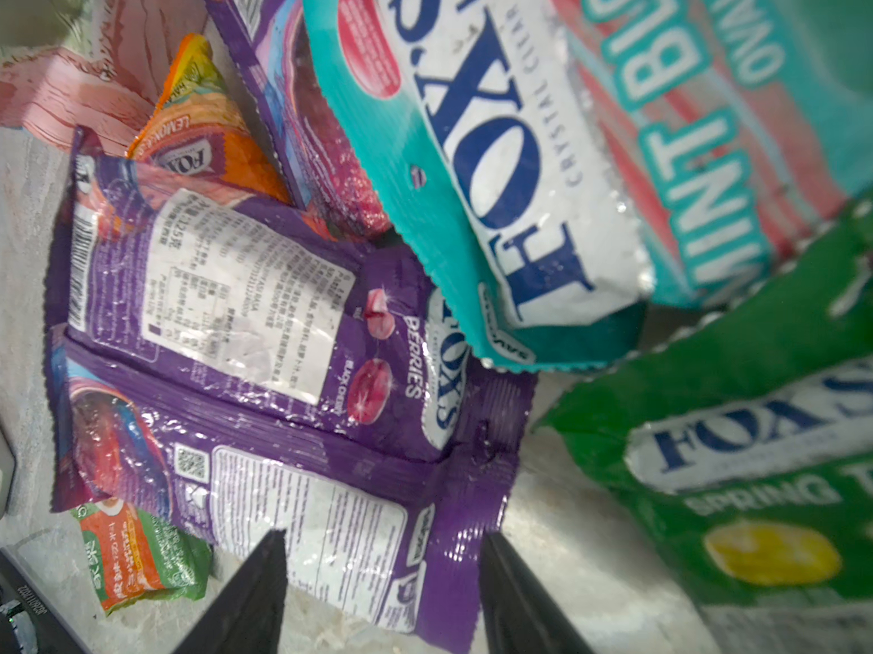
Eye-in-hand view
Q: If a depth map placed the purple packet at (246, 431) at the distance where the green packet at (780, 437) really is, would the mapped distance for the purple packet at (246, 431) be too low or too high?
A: too low
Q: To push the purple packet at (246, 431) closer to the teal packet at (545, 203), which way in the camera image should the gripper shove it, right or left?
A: right
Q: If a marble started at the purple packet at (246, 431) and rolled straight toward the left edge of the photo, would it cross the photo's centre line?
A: no
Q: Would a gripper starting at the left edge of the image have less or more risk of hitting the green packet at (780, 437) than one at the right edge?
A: less
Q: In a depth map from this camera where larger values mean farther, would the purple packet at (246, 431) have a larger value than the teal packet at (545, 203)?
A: yes
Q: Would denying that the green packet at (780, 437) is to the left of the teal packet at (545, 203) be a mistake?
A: no
